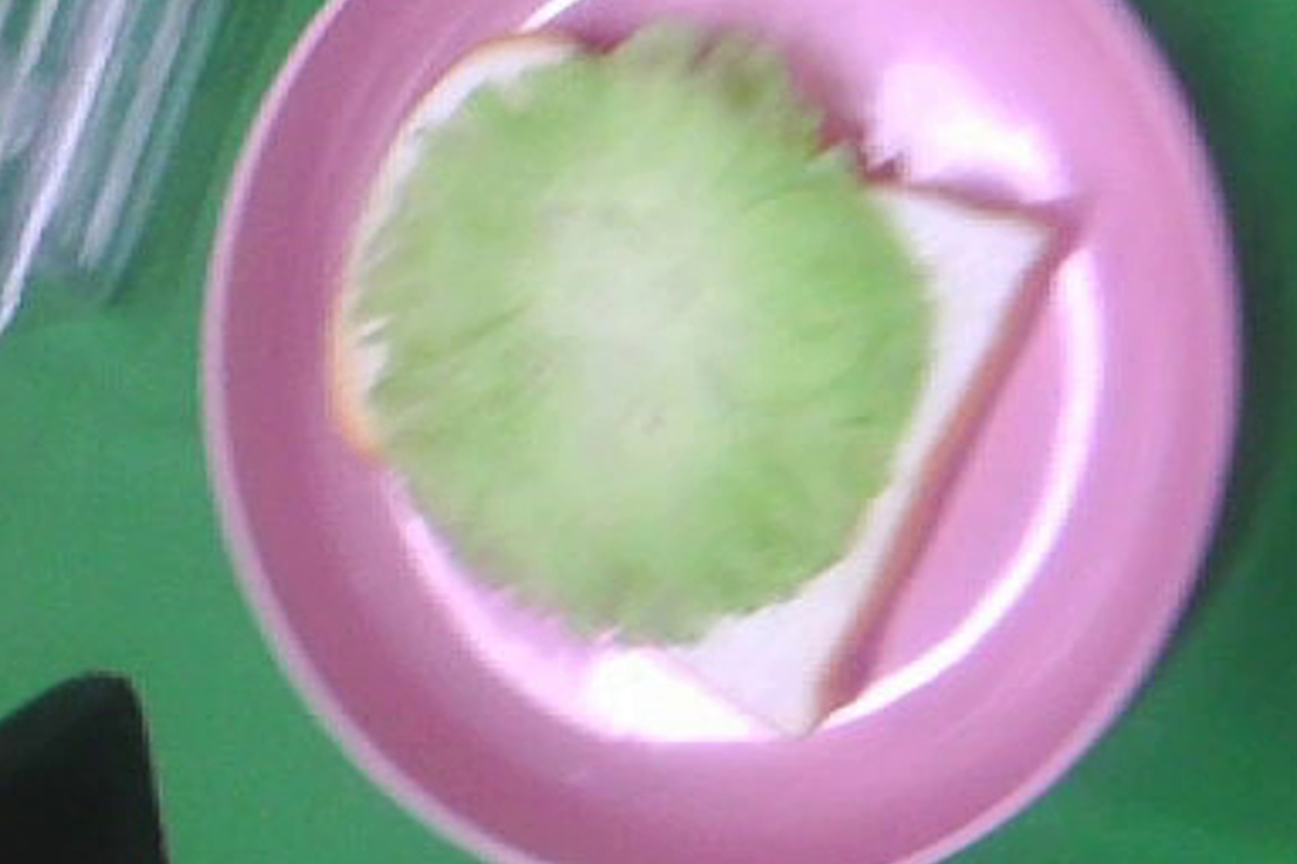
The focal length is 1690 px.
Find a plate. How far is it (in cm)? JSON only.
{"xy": [960, 35], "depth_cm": 32.7}
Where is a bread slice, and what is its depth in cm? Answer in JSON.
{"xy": [780, 662], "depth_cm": 32.6}
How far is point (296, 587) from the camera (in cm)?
35.4
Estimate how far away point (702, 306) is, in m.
0.327
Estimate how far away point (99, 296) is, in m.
0.394
